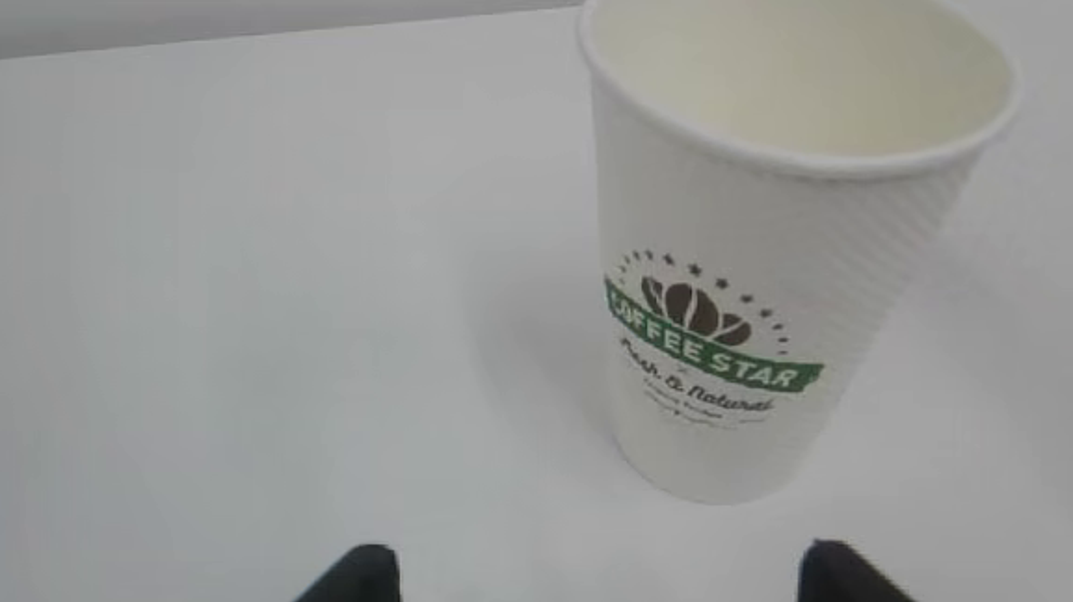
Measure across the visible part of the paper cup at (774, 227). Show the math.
Real span ≈ 7.5 cm
Endpoints: (594, 116), (894, 302)
Span in the image = √((894 − 594)² + (302 − 116)²) = 353 px
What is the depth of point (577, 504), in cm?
24.3
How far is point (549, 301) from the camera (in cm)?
29.9
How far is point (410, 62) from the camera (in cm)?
40.4
